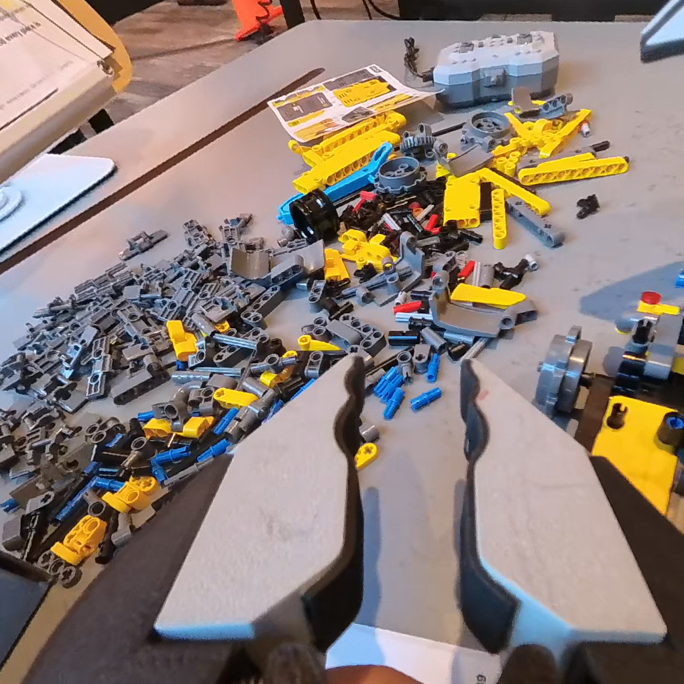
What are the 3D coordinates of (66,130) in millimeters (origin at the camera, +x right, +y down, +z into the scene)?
(-216, -164, 450)

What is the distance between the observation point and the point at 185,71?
10.884ft

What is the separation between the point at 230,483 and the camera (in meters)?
0.09

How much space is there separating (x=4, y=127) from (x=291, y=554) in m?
0.45

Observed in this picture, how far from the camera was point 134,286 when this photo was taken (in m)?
0.34

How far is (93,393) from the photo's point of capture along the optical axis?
280 millimetres

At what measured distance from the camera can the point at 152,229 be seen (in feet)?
1.37

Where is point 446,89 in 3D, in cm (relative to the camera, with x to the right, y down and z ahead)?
(9.6, -21.0, 42.3)

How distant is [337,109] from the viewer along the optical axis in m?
0.50

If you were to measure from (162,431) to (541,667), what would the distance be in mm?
222

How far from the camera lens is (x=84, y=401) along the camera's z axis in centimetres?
28.3

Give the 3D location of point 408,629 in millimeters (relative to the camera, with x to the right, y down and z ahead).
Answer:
(24, 103, 149)

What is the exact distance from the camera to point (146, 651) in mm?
60

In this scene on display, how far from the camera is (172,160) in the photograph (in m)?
0.51
